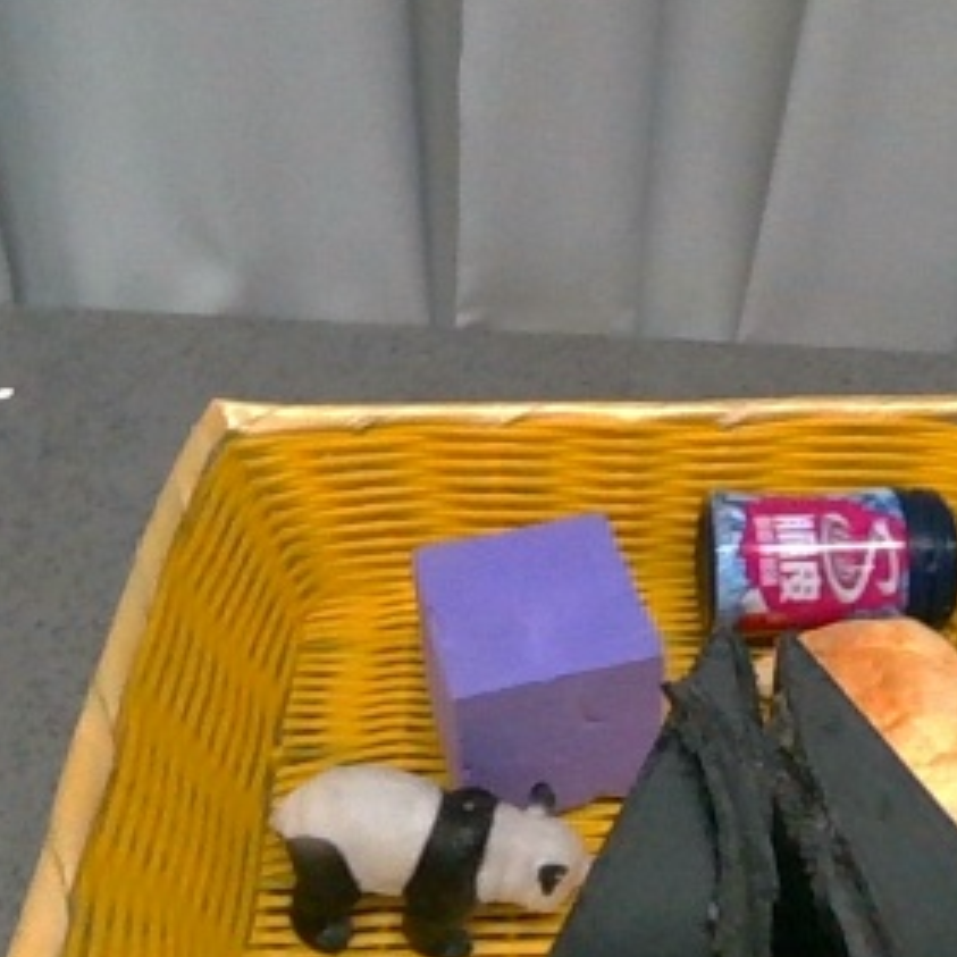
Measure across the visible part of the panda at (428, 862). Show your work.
Real size ~ 4.5 cm
Opposite edges: (423, 954), (434, 784)
Size in pixels = sqrt((434 - 423)**2 + (954 - 784)**2) = 170 px
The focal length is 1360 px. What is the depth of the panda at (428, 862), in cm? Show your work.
Distance = focal length * real size / size in pixels = 1360 * 4.5 / 170 = 36.0 cm
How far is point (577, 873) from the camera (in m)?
0.345
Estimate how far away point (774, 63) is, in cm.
53.4
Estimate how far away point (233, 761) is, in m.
0.380
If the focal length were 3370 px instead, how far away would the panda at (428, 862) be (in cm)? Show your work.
Distance = focal length * real size / size in pixels = 3370 * 4.5 / 170 = 89.2 cm
